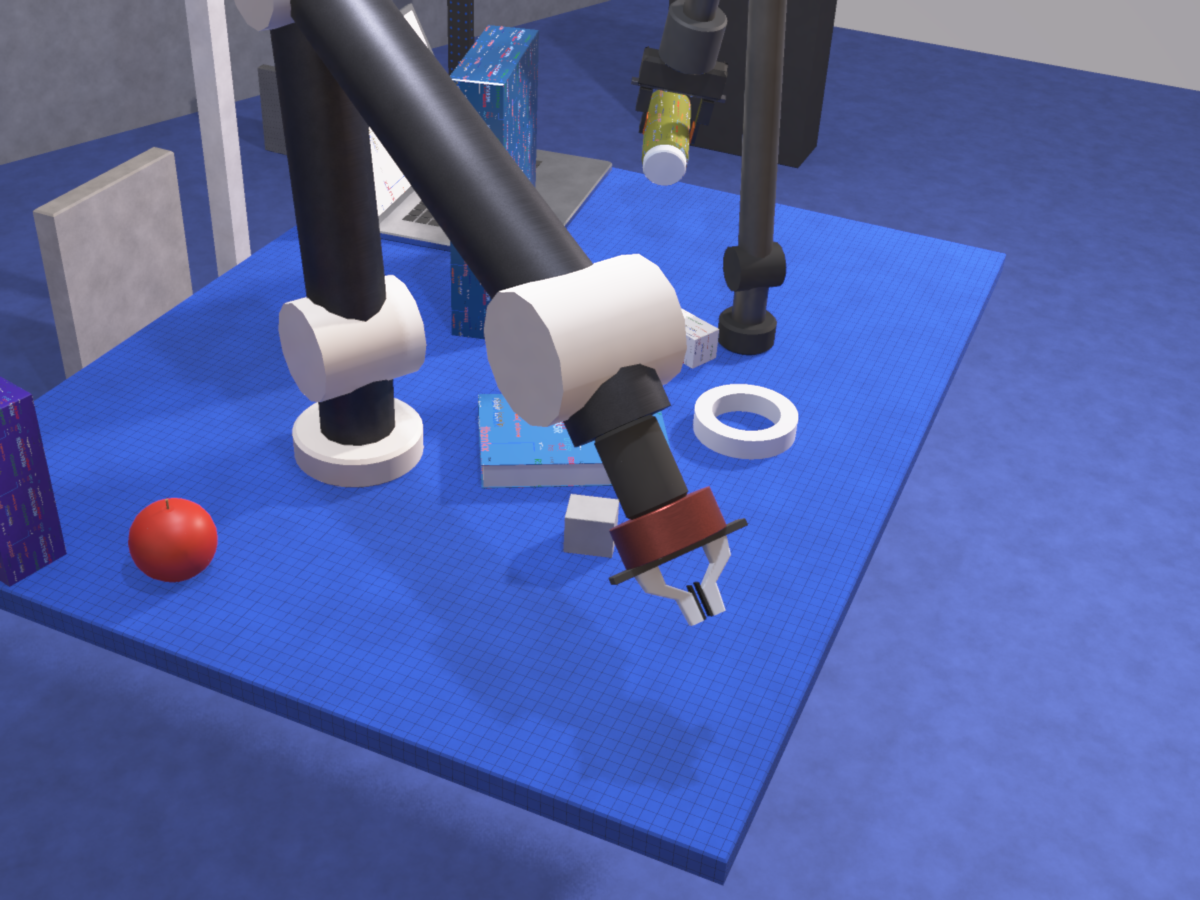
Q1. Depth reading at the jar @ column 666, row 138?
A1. Roughly 1.8 m

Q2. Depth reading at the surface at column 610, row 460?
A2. Roughly 1.0 m

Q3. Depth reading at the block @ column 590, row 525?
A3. Roughly 1.3 m

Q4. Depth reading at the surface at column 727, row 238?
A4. Roughly 1.9 m

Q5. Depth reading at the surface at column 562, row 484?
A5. Roughly 1.4 m

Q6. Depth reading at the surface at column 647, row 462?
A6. Roughly 1.0 m

